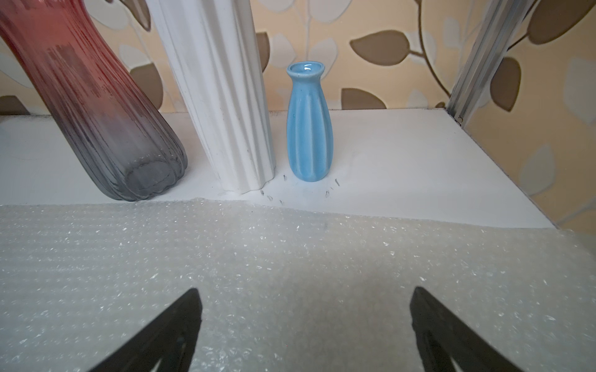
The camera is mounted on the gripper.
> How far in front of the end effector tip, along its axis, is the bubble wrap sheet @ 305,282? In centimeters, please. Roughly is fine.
7
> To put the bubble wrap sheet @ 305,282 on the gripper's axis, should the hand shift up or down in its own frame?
down
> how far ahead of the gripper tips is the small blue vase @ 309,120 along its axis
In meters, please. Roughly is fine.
0.17
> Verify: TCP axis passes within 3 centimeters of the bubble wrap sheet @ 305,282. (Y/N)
N.
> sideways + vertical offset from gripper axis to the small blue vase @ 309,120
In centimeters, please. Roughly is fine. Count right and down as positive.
1, -4
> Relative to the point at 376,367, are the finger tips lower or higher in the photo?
Higher.
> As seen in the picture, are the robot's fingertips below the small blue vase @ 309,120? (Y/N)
Y.
